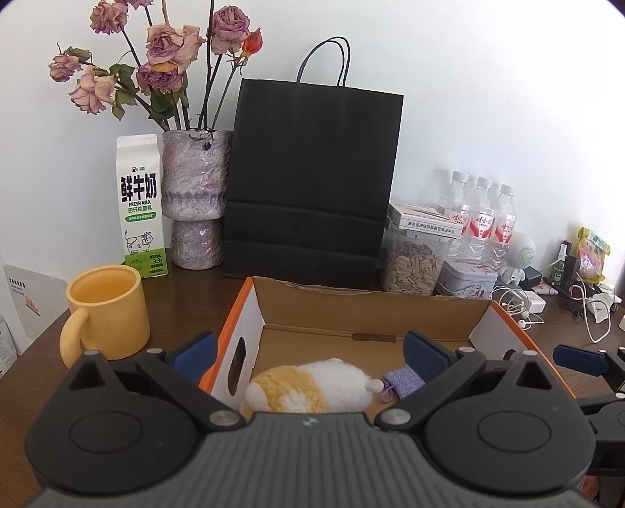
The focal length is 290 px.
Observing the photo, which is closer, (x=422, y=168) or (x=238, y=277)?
(x=238, y=277)

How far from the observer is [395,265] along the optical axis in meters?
0.473

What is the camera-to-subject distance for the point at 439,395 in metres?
0.066

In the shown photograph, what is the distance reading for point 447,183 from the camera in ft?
1.752

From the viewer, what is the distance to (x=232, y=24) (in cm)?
27.7

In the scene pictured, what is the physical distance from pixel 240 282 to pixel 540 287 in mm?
695

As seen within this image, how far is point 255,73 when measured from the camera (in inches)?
18.01

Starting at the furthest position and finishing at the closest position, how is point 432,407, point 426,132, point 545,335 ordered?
point 426,132
point 545,335
point 432,407

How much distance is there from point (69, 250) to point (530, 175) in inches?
46.67

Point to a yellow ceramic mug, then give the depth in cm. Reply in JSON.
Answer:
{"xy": [108, 309], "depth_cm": 23.8}

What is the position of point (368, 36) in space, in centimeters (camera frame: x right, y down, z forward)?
(11.1, -42.9, 42.7)

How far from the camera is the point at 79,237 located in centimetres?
58.2

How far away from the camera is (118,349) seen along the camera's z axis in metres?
0.259

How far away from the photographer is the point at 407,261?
0.468 metres

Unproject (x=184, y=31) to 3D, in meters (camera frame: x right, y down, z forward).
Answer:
(-0.168, -0.306, 0.271)

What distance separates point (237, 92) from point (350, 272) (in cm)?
38.8

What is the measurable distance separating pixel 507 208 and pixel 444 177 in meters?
0.158

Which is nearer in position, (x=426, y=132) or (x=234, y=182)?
(x=234, y=182)
